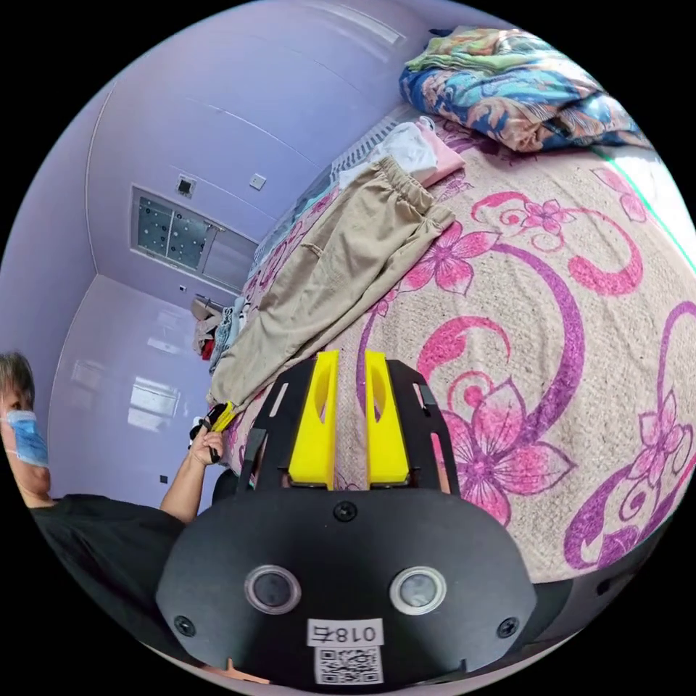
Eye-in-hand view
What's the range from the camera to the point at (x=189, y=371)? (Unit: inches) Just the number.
79.4
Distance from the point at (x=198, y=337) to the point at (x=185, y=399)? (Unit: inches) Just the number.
29.5
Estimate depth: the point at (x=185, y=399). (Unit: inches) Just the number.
74.9
